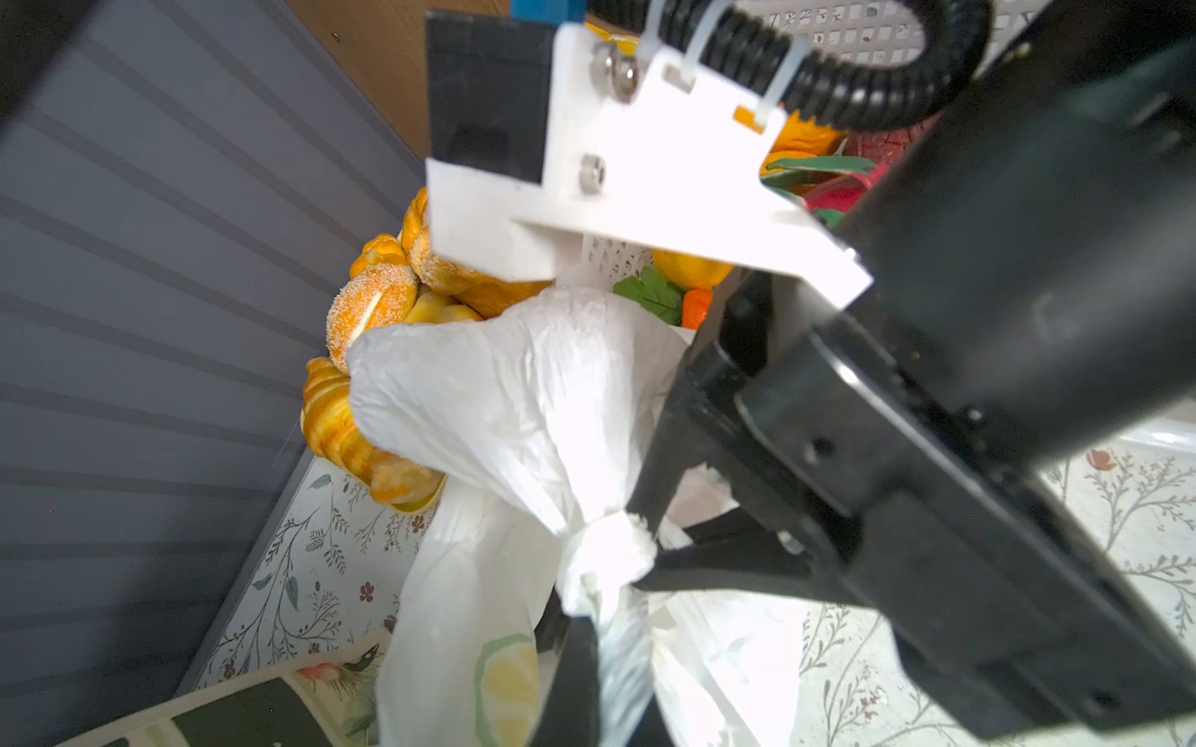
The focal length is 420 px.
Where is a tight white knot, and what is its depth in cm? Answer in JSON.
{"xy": [587, 587], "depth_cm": 9.3}
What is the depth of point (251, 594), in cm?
43.2
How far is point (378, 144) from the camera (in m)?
0.465
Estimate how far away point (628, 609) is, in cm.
8.7
